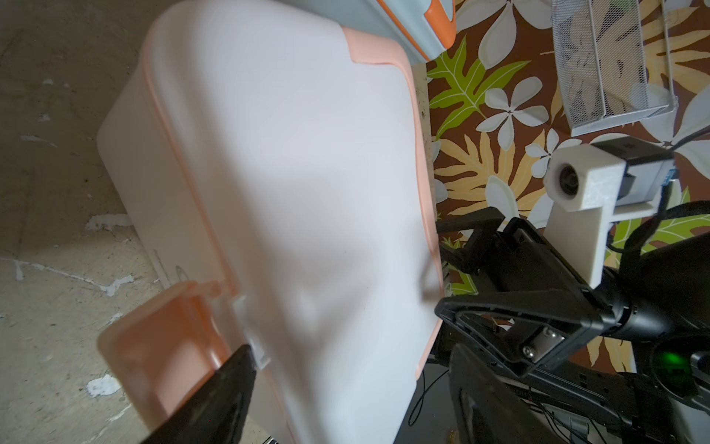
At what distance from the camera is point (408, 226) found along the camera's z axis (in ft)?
0.512

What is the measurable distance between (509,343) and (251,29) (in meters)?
0.217

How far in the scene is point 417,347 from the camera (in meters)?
0.170

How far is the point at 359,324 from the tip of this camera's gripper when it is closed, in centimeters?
2.4

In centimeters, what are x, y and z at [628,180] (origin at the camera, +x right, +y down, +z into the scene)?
(15.4, -2.0, 13.9)

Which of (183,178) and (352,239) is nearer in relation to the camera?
(183,178)

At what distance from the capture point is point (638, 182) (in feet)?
0.458

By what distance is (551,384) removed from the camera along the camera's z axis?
36.4cm

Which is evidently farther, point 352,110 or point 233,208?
point 352,110

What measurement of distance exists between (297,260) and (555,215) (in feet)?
0.657

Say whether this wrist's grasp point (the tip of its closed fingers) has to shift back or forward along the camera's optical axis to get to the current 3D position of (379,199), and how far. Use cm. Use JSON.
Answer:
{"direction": "forward", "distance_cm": 3.1}

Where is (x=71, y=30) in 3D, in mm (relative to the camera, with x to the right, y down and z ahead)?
(-171, -107, 151)

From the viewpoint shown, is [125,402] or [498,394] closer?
[498,394]

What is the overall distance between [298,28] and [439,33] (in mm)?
214

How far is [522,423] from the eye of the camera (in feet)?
0.199

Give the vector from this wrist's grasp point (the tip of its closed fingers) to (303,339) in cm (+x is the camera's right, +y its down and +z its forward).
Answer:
(-1.9, -0.7, 0.1)

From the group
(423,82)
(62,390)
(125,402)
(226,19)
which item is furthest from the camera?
(423,82)

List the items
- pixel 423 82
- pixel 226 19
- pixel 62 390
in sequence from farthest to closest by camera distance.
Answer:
1. pixel 423 82
2. pixel 62 390
3. pixel 226 19

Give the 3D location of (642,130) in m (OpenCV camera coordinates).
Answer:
(0.552, -0.159, 0.473)

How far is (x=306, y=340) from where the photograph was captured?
0.317 ft

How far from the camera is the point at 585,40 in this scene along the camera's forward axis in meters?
0.501

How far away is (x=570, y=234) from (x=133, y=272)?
0.307m

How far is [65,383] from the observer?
146mm

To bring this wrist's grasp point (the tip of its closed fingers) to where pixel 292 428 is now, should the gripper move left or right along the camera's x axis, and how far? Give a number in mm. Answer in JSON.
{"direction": "left", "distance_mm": 26}

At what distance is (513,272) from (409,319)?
11.0 cm

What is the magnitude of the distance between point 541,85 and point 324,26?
663 mm

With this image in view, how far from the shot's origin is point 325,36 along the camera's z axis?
9.5 cm
